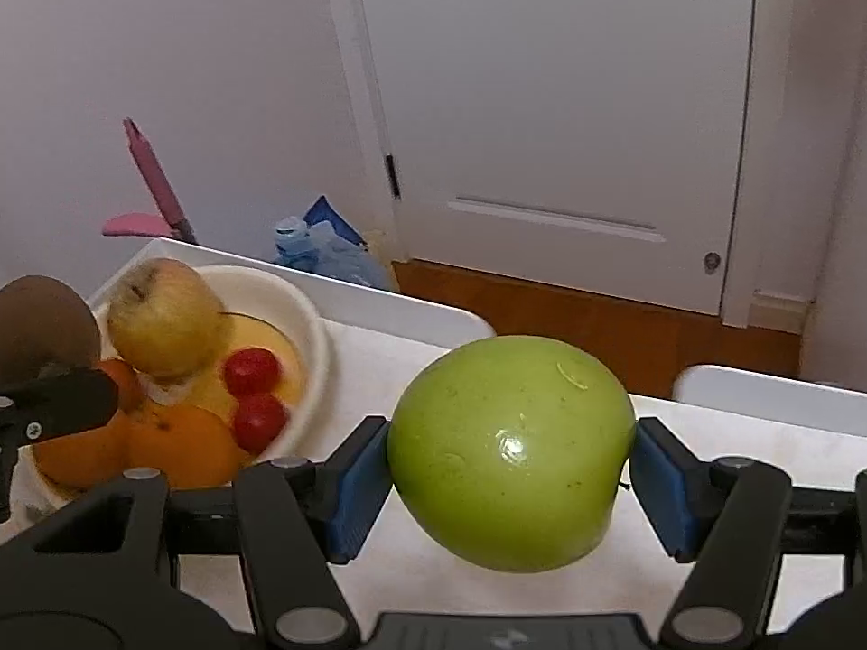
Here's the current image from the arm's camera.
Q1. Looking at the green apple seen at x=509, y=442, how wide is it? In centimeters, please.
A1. Around 4.5 centimeters.

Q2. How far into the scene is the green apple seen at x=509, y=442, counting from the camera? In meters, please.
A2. Around 0.116 meters.

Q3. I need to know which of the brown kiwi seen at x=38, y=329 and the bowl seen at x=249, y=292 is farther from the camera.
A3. The bowl.

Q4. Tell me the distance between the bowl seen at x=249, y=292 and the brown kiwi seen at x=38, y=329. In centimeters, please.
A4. Around 24.6 centimeters.

